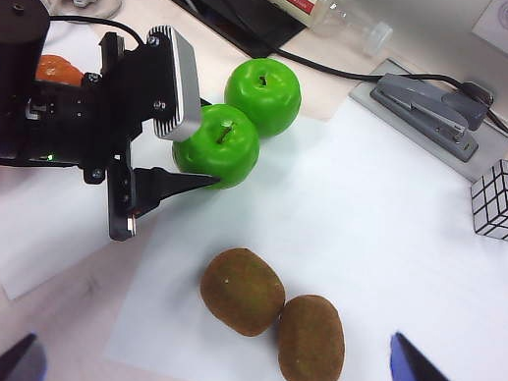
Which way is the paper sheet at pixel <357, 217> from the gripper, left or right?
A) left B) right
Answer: B
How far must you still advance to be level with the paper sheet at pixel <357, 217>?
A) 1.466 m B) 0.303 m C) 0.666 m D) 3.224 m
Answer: B
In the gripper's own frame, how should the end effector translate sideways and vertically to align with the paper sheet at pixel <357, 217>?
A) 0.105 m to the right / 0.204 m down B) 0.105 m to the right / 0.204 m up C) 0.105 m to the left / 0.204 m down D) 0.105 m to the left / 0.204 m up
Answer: A
